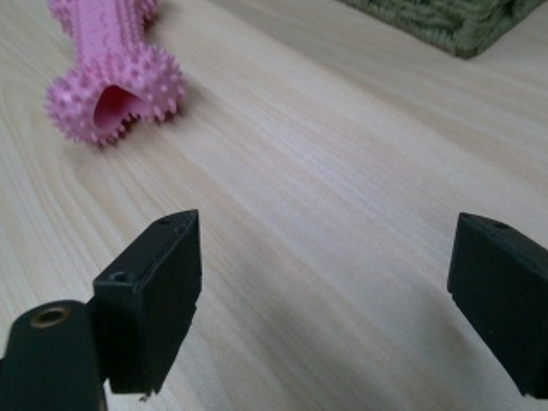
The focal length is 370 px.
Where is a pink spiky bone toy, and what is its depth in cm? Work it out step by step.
Location: (122, 84)
Endpoints: (67, 72), (180, 72)
Size in pixels = 180 - 67 = 113 px
Physical size ≈ 4.5 cm
Depth = focal length · physical size / size in pixels = 370 · 4.5 / 113 = 14.7 cm
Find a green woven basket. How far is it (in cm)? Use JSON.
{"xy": [459, 24], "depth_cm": 15.4}
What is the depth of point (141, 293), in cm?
6.2
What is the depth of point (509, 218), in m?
0.124
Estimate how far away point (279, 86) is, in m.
0.173
